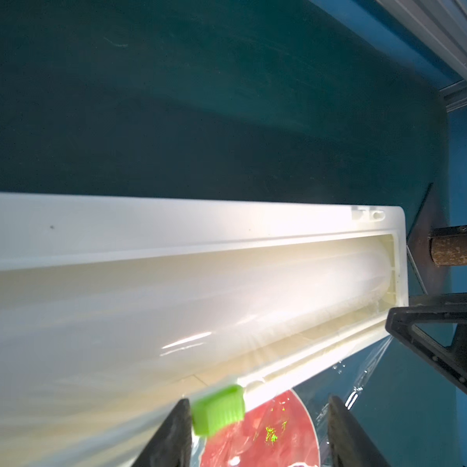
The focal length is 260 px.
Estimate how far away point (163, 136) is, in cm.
16.8
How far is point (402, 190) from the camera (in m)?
0.360
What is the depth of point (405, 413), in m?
0.371
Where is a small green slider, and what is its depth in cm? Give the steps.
Position in the image: (217, 411)
Edges: (211, 395), (226, 425)
Size in pixels = √((226 - 211)² + (425 - 395)²) = 34 px
True size ≈ 1.4 cm
Distance from the camera = focal length × true size / size in pixels = 260 × 1.4 / 34 = 10.7 cm
